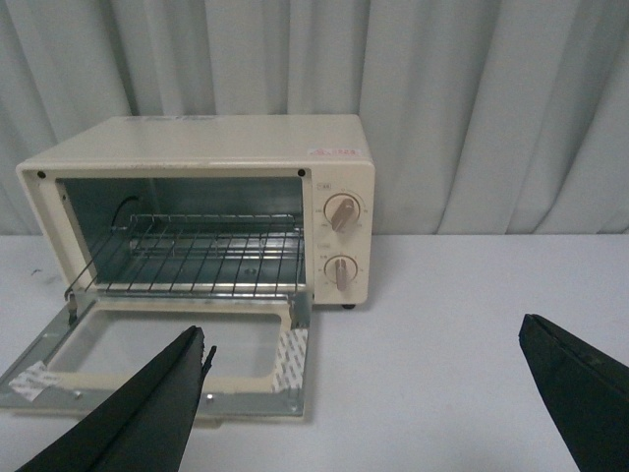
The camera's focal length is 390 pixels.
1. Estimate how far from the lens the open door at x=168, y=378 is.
Approximately 0.080 metres.
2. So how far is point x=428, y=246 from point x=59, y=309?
I'd say 0.536 metres.
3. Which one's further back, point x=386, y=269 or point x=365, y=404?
Point x=386, y=269, by depth.
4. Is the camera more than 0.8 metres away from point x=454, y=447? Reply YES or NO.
NO.
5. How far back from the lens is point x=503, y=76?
About 0.499 metres.
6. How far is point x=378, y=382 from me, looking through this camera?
Approximately 0.401 metres.
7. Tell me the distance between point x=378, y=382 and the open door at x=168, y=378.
Estimated: 0.354 metres.
